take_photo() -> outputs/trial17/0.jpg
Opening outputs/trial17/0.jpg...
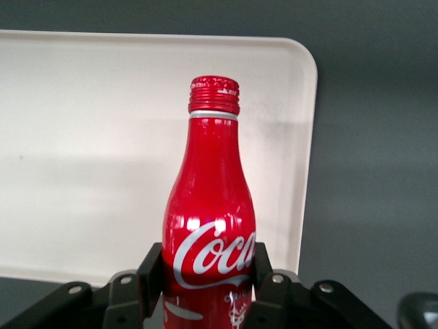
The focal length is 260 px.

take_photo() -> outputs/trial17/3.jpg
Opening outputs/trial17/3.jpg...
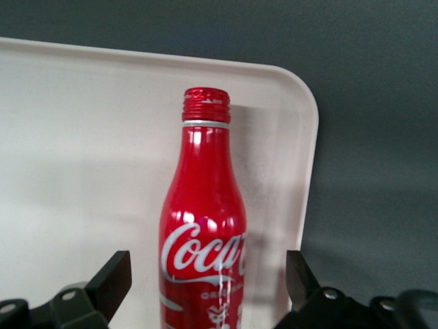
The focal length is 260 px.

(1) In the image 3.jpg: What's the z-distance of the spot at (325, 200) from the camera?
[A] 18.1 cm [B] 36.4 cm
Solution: [A] 18.1 cm
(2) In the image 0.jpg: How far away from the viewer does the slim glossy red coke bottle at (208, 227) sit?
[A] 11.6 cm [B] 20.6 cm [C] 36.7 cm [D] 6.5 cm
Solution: [A] 11.6 cm
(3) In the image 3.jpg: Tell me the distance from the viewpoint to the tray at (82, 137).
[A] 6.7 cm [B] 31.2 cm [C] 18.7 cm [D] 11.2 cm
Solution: [C] 18.7 cm
